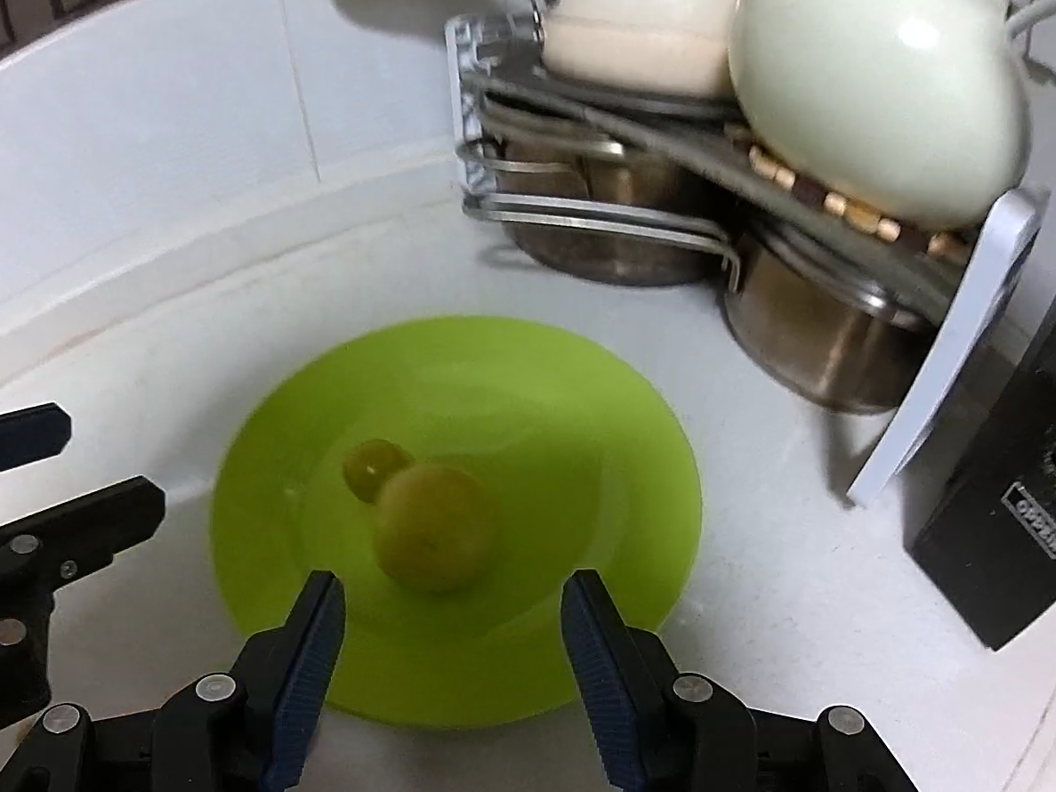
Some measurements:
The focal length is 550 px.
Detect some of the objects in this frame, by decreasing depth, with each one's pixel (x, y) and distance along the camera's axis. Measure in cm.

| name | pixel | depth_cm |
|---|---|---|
| stainless steel pot | [581, 202] | 30.0 |
| green plate | [583, 463] | 25.1 |
| stainless steel pot | [814, 321] | 24.2 |
| round yellow fruit | [366, 467] | 23.6 |
| round yellow fruit | [435, 529] | 19.9 |

